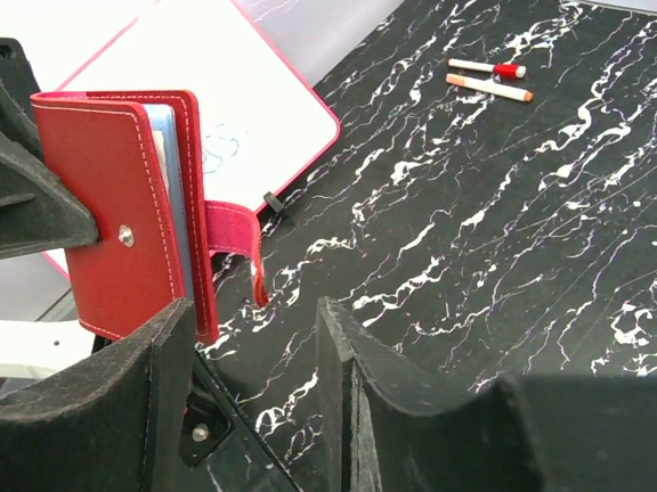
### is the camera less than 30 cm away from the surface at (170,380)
yes

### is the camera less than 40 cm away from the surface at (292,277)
no

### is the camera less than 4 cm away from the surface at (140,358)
no

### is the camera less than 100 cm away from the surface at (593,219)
yes

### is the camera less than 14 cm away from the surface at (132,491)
yes

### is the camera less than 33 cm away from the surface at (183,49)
no

